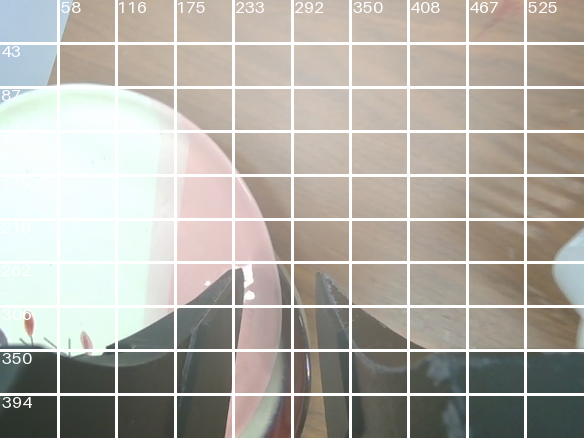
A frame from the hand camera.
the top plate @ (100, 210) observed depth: 17.6 cm
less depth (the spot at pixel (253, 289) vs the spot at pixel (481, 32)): the spot at pixel (253, 289)
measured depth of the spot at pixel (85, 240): 17.7 cm
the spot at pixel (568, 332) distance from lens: 19.1 cm
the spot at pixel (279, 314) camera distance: 15.4 cm
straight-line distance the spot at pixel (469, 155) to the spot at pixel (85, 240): 20.4 cm
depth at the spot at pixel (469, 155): 19.0 cm
